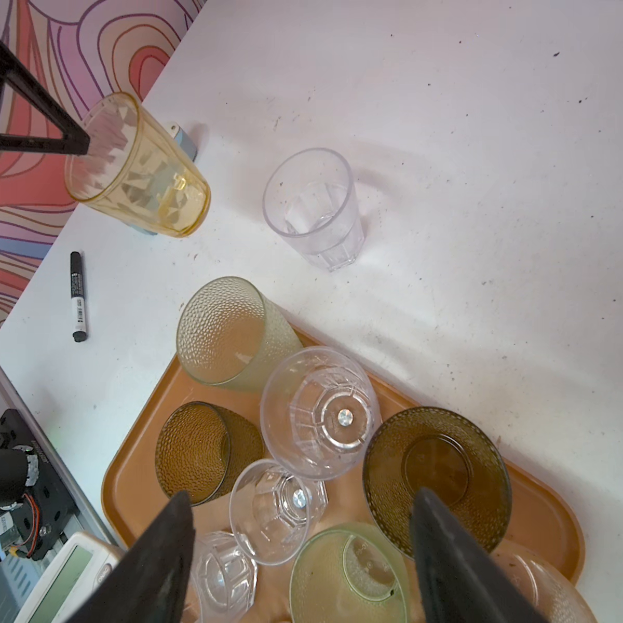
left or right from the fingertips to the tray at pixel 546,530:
right
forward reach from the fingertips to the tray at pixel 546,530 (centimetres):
8.7
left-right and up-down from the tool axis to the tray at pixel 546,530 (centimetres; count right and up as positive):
(17.6, -14.8)
